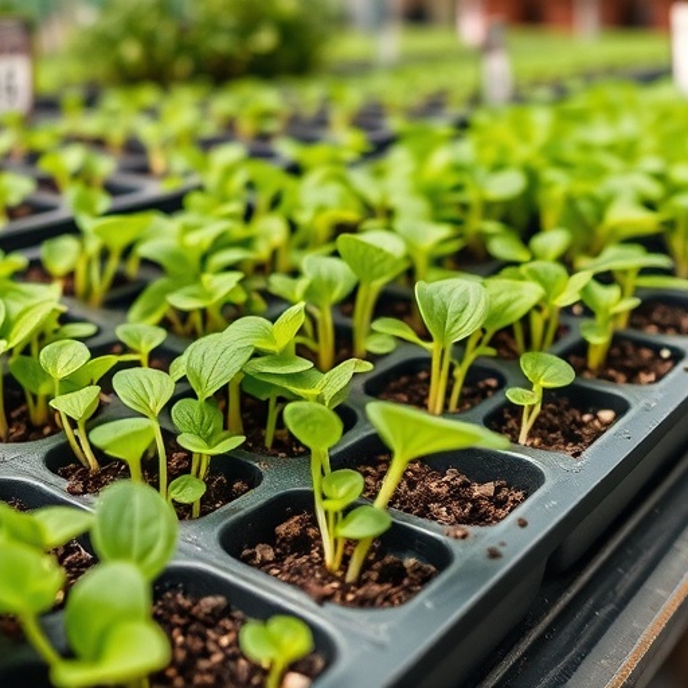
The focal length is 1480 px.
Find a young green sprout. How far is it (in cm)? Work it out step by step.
Position in the image: (414, 446)
Edges: (346, 579), (442, 418)
Apparent span = √((442 - 346)² + (579 - 418)²) = 187 px
True span ≈ 4.9 cm
Distance from the camera = focal length × true span / apparent span = 1480 × 4.9 / 187 = 38.8 cm
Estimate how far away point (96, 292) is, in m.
0.611
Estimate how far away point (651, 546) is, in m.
0.479
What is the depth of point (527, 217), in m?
0.709
